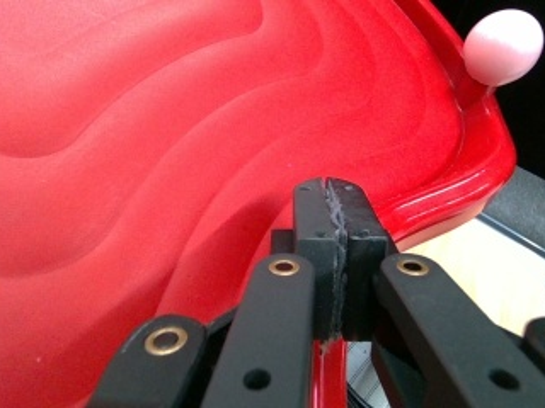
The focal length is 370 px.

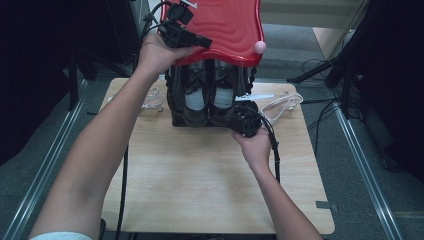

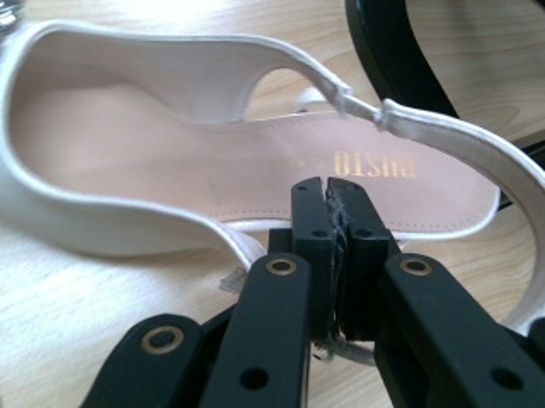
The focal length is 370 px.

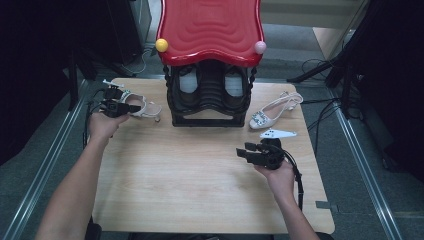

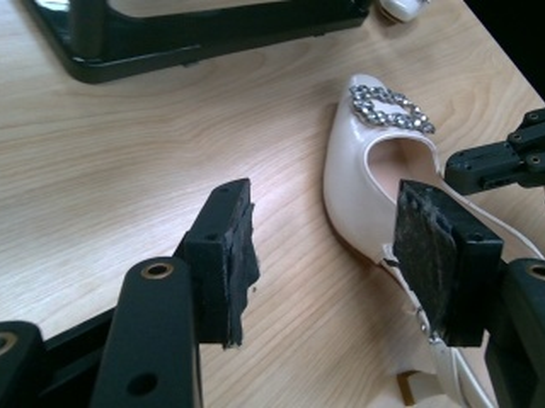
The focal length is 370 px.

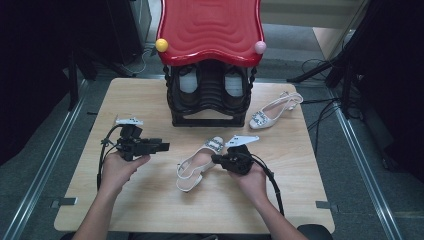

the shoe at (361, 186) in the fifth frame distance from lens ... 8.1 inches
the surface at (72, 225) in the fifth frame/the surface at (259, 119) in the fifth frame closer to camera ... the surface at (72, 225) in the fifth frame
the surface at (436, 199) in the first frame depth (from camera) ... 5.6 inches
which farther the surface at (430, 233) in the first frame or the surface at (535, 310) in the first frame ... the surface at (535, 310) in the first frame
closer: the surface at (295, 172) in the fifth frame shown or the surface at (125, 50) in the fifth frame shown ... the surface at (125, 50) in the fifth frame shown
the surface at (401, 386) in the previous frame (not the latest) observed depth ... 7.9 inches
